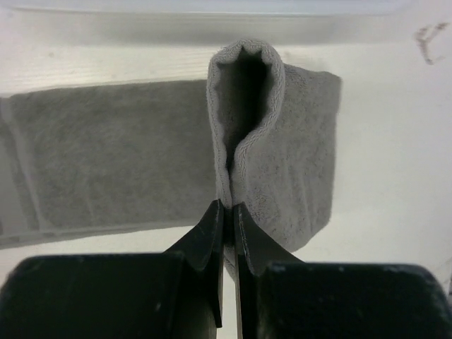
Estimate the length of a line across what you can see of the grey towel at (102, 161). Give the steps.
Actual span ≈ 17.7 cm
Opposite edges: (94, 87), (110, 232)
Apparent span = √((110 − 94)² + (232 − 87)²) = 146 px
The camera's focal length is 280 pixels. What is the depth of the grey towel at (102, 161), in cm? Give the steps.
Depth = focal length × actual span / apparent span = 280 × 17.7 / 146 = 33.9 cm
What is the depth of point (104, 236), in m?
0.356
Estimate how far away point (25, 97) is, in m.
0.303
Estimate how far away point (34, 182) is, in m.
0.328
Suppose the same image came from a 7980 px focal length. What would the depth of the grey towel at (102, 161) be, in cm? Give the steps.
Depth = focal length × actual span / apparent span = 7980 × 17.7 / 146 = 967.4 cm
